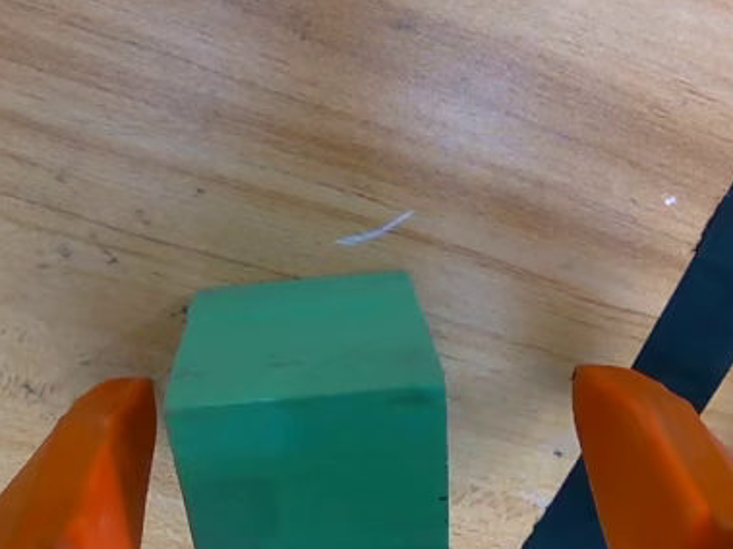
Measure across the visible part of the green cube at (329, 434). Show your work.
Physical span: about 3.9 cm
Opposite edges: (172, 449), (445, 424)
Span in the image = sqrt((445 - 172)^2 + (449 - 424)^2) = 274 px
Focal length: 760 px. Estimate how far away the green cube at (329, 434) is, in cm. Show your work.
Distance from the camera = focal length * physical span / span in the image = 760 * 3.9 / 274 = 10.8 cm
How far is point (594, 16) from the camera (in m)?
0.121
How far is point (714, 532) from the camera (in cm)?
10.0
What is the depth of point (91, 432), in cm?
11.8
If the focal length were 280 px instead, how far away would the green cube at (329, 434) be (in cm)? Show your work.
Distance from the camera = focal length * physical span / span in the image = 280 * 3.9 / 274 = 4.0 cm
